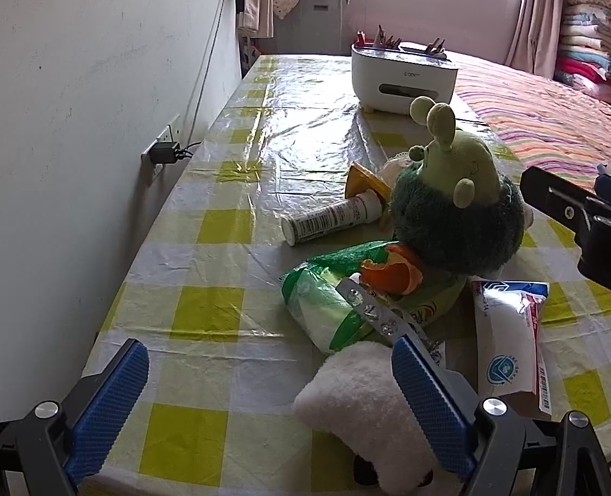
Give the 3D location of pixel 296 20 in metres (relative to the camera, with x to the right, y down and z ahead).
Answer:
(-0.018, -1.436, 1.771)

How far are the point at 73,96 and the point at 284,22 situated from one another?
1.800m

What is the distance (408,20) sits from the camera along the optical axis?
2.168 meters

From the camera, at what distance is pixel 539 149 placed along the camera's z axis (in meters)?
0.559

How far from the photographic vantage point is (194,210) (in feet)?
1.206

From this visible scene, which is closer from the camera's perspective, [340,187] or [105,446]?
[105,446]

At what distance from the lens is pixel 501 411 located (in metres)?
0.070

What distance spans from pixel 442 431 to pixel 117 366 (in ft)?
0.321

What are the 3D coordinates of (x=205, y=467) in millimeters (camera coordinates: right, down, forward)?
(-61, 143, 176)

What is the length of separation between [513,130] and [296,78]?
543mm

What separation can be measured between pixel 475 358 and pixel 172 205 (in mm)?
356

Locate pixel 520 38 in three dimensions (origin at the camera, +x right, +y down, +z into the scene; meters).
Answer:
(1.893, -1.754, 2.005)

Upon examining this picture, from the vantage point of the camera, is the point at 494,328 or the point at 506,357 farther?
the point at 494,328

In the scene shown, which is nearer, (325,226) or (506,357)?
(506,357)

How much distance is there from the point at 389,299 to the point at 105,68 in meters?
0.633

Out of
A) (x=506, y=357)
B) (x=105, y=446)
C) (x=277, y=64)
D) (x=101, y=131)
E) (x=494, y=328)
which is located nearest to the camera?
(x=105, y=446)

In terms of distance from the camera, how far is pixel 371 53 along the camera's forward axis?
54.2 cm

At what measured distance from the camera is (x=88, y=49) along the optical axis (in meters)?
0.425

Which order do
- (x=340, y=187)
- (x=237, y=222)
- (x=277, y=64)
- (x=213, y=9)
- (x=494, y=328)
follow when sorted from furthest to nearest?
(x=213, y=9) → (x=277, y=64) → (x=340, y=187) → (x=237, y=222) → (x=494, y=328)

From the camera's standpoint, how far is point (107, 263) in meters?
0.577

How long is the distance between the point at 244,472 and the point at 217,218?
26.0 cm

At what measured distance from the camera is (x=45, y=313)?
1.287ft

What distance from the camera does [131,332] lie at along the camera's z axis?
0.247 meters
